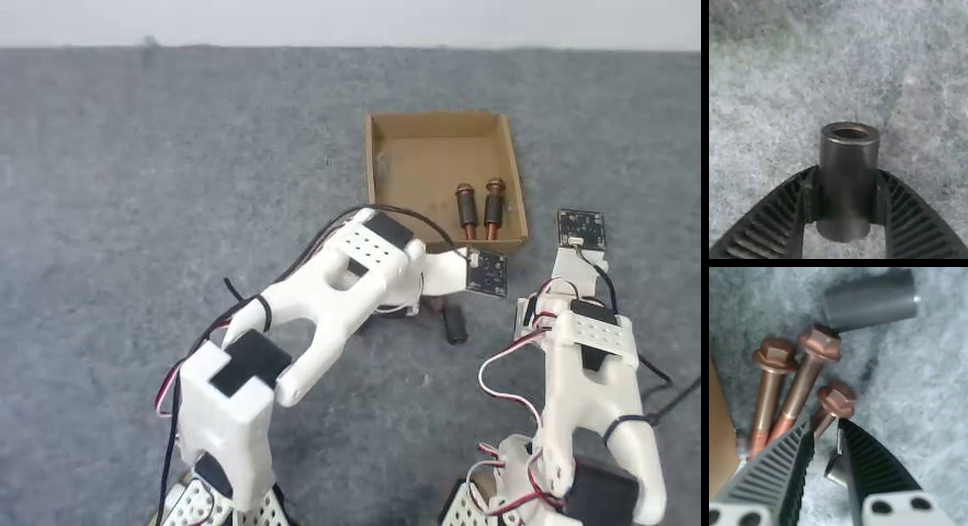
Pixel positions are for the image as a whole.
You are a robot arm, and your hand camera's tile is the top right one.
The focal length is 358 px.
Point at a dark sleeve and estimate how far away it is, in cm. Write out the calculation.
Position in the image: (849, 158)
Endpoints: (845, 241), (848, 122)
Span in the image = √((848 − 845)² + (241 − 122)²) = 119 px
Real span ≈ 3.9 cm
Distance = focal length × real span / span in the image = 358 × 3.9 / 119 = 11.7 cm
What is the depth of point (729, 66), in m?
0.126
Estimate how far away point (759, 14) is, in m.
0.123
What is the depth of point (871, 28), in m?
0.124
